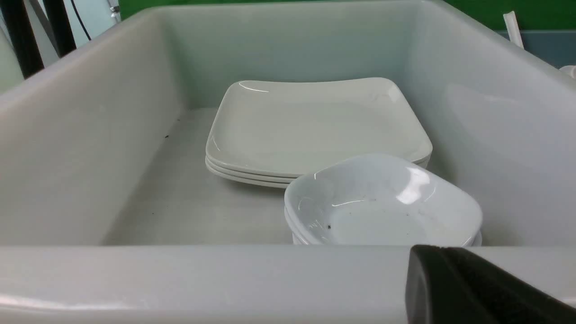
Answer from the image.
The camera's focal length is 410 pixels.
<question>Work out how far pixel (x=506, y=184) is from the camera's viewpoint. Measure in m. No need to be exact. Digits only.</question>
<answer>0.33</answer>
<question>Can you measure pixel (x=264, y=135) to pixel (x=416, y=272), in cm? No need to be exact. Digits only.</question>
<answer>37</answer>
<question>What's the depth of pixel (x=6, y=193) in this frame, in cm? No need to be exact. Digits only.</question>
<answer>26</answer>
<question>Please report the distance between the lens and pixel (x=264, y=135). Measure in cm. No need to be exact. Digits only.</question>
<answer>46</answer>
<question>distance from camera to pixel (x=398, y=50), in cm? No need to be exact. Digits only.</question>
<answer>56</answer>
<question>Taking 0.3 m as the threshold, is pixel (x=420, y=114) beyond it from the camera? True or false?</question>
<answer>true</answer>
